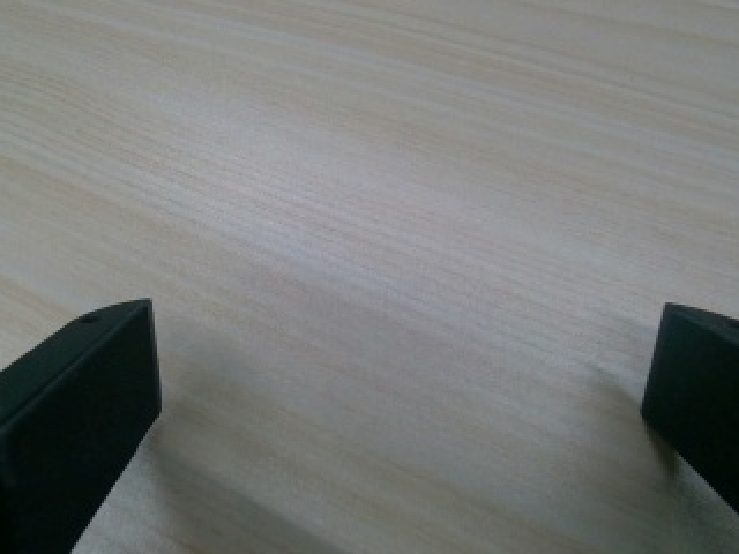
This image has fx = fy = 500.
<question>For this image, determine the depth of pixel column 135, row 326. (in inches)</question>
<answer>approximately 2.9 in</answer>
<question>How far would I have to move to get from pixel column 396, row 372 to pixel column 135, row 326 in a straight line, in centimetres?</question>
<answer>approximately 5.0 cm</answer>
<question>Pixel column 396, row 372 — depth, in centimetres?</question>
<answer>approximately 10.1 cm</answer>
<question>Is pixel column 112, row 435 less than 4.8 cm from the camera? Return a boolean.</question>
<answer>false</answer>
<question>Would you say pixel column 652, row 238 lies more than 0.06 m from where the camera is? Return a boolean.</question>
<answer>true</answer>
